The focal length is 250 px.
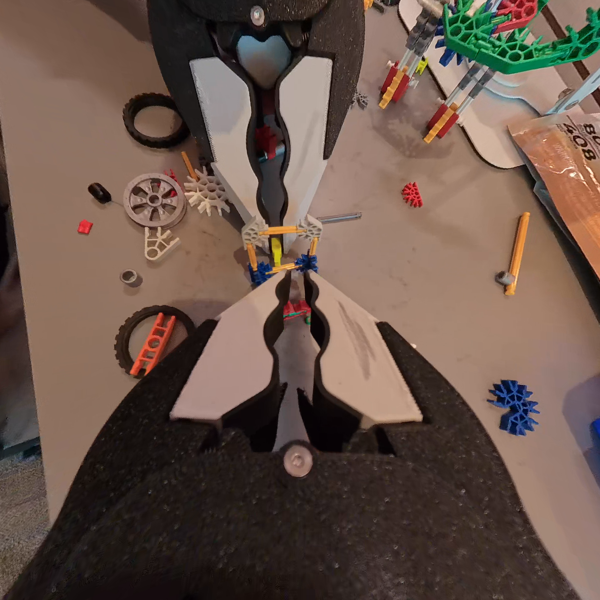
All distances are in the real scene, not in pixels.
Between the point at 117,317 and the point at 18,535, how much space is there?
99.4 centimetres

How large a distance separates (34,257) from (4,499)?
97.2 cm

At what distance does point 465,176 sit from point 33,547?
1210 mm

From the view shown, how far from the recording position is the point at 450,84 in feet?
0.836

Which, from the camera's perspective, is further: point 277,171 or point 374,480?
point 277,171

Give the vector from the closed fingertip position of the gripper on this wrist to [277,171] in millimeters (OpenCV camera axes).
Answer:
(-18, -88, 50)

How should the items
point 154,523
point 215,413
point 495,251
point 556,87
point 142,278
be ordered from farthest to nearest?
point 556,87 > point 495,251 > point 142,278 > point 215,413 > point 154,523

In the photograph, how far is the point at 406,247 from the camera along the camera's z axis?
206mm

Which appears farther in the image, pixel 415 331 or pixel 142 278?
pixel 415 331

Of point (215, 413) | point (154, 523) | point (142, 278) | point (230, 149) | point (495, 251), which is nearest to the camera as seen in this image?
point (154, 523)

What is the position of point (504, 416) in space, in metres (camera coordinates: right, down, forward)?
(0.150, 0.086, 0.185)

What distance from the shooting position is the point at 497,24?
0.554ft

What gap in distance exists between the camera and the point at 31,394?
0.215 meters

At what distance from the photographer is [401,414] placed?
0.212ft

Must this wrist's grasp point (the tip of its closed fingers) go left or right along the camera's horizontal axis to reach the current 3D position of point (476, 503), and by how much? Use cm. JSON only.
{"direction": "right", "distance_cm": 3.4}

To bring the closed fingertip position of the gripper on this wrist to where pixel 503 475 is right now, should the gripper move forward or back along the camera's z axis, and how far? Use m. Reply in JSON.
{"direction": "back", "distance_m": 0.099}

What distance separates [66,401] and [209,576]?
158mm

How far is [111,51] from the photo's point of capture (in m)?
0.199

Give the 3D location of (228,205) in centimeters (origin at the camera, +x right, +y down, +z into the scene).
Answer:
(-5.3, -7.0, 18.7)

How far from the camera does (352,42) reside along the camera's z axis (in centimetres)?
11.1

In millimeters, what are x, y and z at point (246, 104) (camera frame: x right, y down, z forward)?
(-26, -95, 122)

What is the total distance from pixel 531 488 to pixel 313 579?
0.763 ft

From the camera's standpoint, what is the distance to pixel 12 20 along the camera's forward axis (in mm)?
189

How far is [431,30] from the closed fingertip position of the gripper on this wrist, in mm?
200

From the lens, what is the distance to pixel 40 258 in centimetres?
15.6

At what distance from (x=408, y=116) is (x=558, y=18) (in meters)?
0.312

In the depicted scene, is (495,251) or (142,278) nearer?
(142,278)
